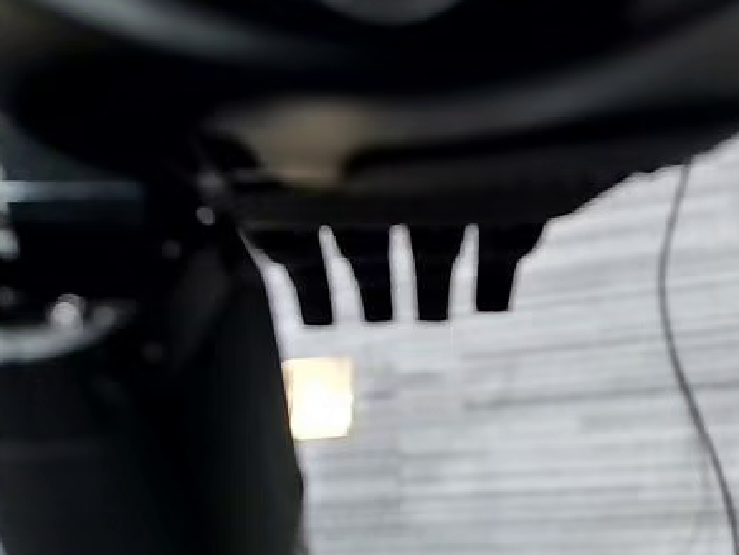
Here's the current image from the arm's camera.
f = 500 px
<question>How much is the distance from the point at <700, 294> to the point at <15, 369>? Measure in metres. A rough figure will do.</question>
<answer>0.71 m</answer>
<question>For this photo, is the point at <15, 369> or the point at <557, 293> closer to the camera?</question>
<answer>the point at <15, 369></answer>
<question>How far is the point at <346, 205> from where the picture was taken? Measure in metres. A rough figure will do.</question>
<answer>0.08 m</answer>
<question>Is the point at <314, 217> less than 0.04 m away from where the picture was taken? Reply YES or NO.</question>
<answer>NO</answer>
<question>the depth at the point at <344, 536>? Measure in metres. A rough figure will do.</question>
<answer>0.61 m</answer>
